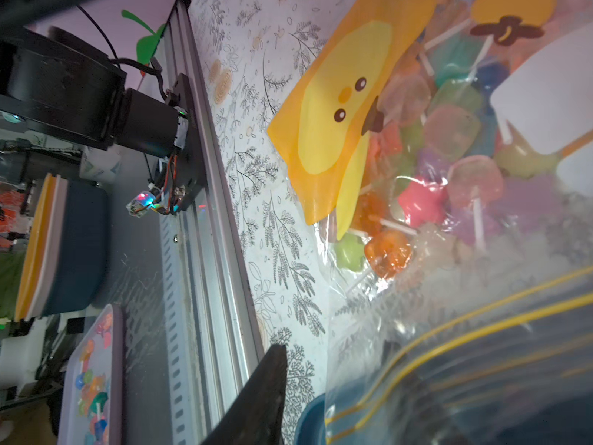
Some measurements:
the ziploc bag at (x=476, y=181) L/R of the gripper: right
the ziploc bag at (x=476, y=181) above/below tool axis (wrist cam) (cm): up: 5
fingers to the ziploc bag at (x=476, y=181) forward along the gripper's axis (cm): 5
